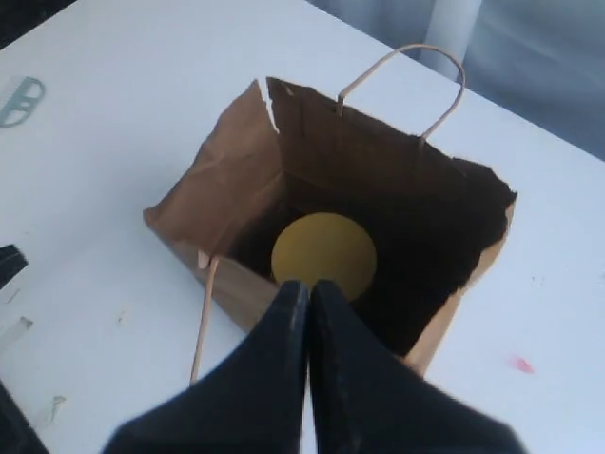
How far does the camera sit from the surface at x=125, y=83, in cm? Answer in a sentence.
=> Looking through the camera, the surface at x=125, y=83 is about 78.0cm away.
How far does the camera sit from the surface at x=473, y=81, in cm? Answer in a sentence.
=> Looking through the camera, the surface at x=473, y=81 is about 84.7cm away.
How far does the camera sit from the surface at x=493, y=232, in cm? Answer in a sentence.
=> Looking through the camera, the surface at x=493, y=232 is about 32.1cm away.
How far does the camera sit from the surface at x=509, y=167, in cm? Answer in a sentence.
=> Looking through the camera, the surface at x=509, y=167 is about 62.4cm away.
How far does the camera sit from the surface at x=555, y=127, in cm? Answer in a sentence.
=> Looking through the camera, the surface at x=555, y=127 is about 79.6cm away.
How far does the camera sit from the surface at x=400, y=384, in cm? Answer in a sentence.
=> Looking through the camera, the surface at x=400, y=384 is about 7.3cm away.
